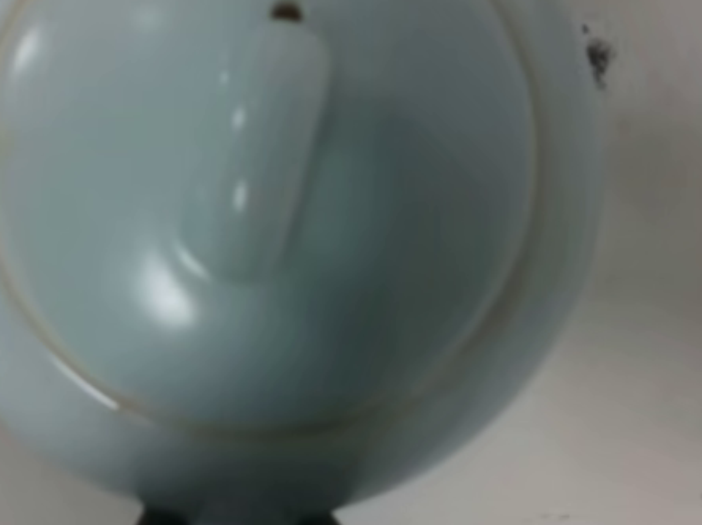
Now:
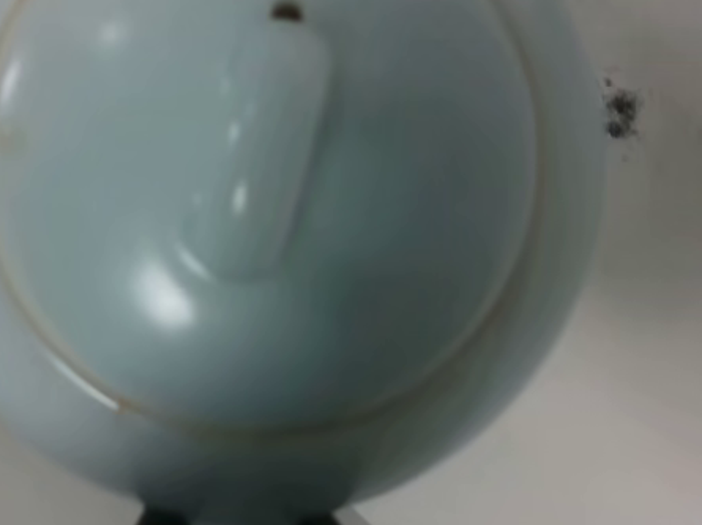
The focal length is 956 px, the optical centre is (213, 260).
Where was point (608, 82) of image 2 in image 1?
[585, 29]
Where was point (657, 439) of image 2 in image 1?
[570, 415]
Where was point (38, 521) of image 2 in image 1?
out of view
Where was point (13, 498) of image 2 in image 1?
out of view
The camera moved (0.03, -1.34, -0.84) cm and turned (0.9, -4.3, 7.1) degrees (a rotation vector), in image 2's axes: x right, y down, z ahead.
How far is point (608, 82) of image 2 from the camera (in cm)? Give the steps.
In image 1: (585, 29)
Lens distortion: small
With the camera's turn undone = (585, 29) rotated by (-0.9, 4.3, -7.1) degrees = (636, -12)
Parallax in y = -12 - 82 = -94 px
Pixels from centre = -12 - 260 = -272 px
Depth = (focal length × move down - pixels from centre × move ahead) / parallax = (956 × (-1.34) - (-272) × (-0.84)) / (-94) = (-1281.04 - 228.48) / (-94) = -1509.52 / (-94) = 16.1 cm
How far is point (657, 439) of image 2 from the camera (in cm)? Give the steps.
In image 1: (570, 415)
Lens distortion: small
With the camera's turn undone = (570, 415) rotated by (-0.9, 4.3, -7.1) degrees = (673, 384)
Parallax in y = 384 - 439 = -55 px
Pixels from centre = 384 - 260 = 124 px
Depth = (focal length × move down - pixels from centre × move ahead) / parallax = (956 × (-1.34) - 124 × (-0.84)) / (-55) = (-1281.04 - (-104.16)) / (-55) = -1176.88 / (-55) = 21.4 cm
